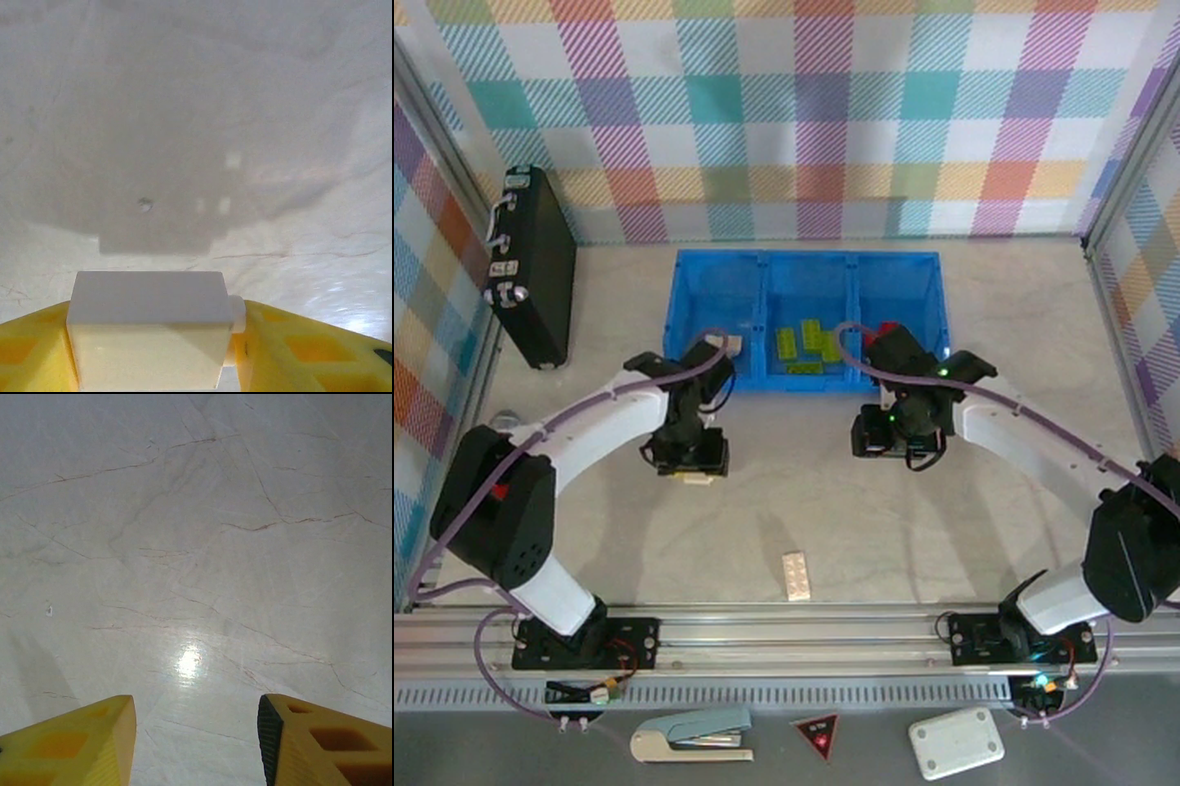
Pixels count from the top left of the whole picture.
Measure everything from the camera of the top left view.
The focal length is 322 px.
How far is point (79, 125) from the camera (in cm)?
9.0
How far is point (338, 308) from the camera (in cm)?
13.3
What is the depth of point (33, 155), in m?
0.094
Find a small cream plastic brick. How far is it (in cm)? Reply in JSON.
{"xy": [148, 331], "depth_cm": 7.5}
